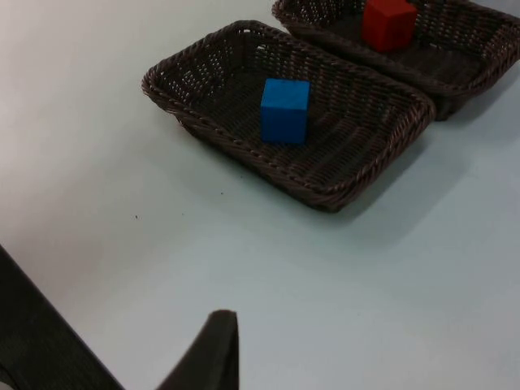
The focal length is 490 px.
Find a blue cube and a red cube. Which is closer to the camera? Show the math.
Blue cube: at (284, 106), depth ~ 52.4 cm
Red cube: at (388, 19), depth ~ 62.5 cm
Comparison: 52.4 < 62.5
Closer: blue cube
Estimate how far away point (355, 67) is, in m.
0.564
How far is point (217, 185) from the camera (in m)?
0.537
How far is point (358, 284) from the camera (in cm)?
45.0
